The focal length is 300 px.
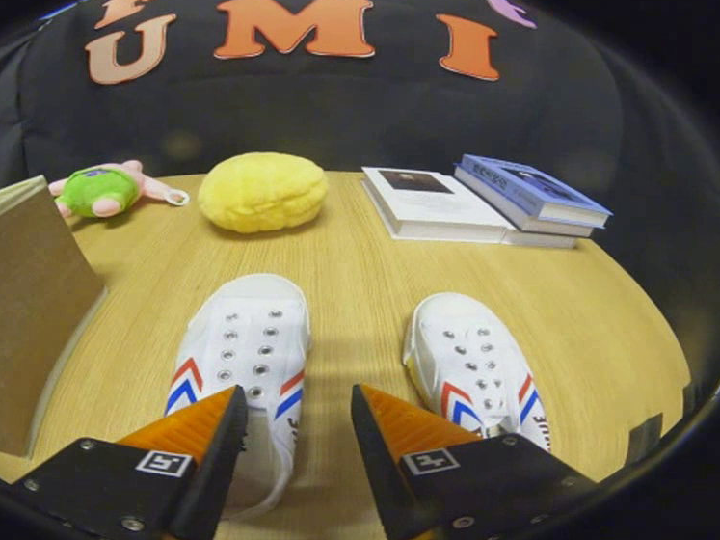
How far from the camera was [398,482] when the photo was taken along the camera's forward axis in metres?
0.072

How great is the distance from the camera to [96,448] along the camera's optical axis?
50mm

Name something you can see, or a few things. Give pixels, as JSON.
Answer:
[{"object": "yellow plush cushion", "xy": [262, 192]}]

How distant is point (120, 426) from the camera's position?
12.6cm

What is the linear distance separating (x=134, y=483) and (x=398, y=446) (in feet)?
0.283

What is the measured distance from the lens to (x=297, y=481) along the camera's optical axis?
13.5cm

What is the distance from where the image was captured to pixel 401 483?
7.0 cm

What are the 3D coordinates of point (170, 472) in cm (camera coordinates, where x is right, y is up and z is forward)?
(-4.9, -6.0, 5.5)

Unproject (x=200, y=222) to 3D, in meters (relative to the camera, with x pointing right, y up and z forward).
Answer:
(-0.203, 0.062, 0.330)

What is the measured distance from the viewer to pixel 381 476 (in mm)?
87

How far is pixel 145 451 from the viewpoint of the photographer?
0.059 meters

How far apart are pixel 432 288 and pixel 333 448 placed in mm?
182

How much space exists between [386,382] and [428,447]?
11.3cm

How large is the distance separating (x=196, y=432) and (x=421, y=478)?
83 millimetres

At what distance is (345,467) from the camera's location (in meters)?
0.148
